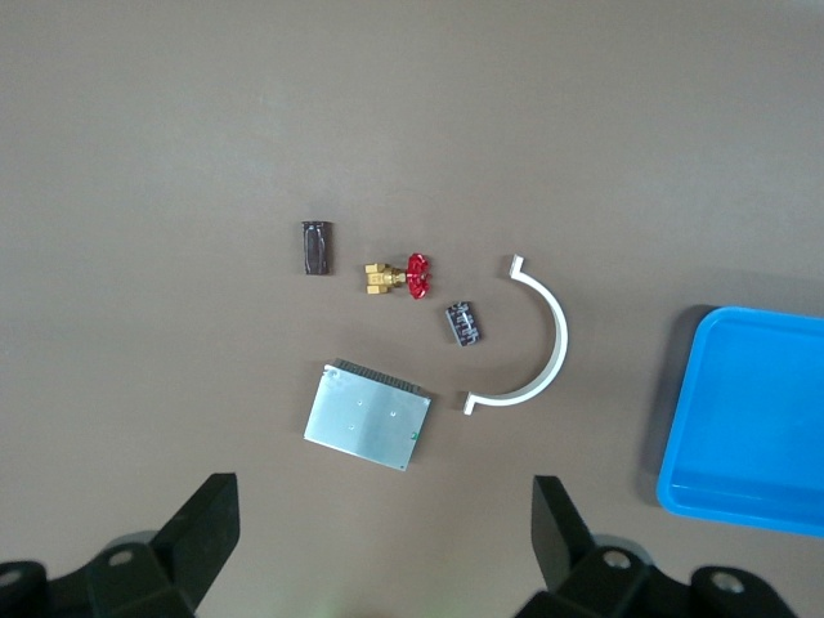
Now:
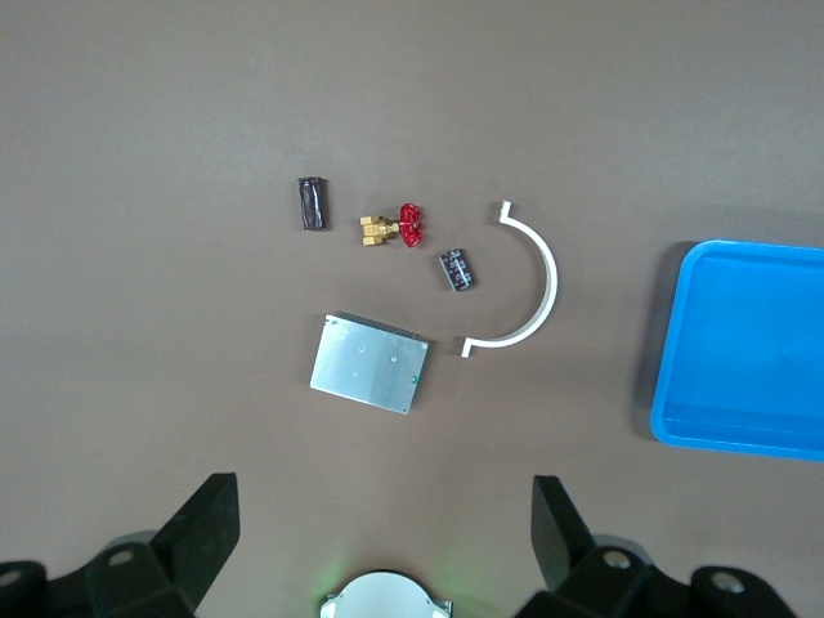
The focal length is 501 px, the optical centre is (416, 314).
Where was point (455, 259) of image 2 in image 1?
[462, 313]
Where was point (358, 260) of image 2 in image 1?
[361, 308]
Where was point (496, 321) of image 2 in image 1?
[501, 377]
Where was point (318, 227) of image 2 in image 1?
[321, 272]
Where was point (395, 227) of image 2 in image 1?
[402, 277]
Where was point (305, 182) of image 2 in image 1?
[310, 225]
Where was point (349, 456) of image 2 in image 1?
[340, 509]
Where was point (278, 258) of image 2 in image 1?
[277, 301]
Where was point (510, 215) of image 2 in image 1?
[522, 270]
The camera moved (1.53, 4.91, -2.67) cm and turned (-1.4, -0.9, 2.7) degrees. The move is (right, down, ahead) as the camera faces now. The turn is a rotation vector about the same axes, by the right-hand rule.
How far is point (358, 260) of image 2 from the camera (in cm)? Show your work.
In image 1: (361, 308)
Lens distortion: small
With the camera's turn undone = (361, 308) rotated by (1.4, 0.9, -2.7) degrees = (368, 298)
Disparity in y = 298 - 260 = 38 px
Pixels from centre = 298 - 314 = -16 px
Depth = (focal length * move down - pixels from centre * move ahead) / disparity = (501 * 4.91 - (-16) * (-2.67)) / 38 = (2459.91 - 42.72) / 38 = 2417.19 / 38 = 63.6 cm
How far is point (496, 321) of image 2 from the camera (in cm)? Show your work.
In image 1: (501, 377)
Lens distortion: small
With the camera's turn undone = (501, 377) rotated by (1.4, 0.9, -2.7) degrees = (511, 361)
Disparity in y = 361 - 321 = 40 px
Pixels from centre = 361 - 314 = 47 px
Depth = (focal length * move down - pixels from centre * move ahead) / disparity = (501 * 4.91 - 47 * (-2.67)) / 40 = (2459.91 - (-125.49)) / 40 = 2585.4 / 40 = 64.6 cm
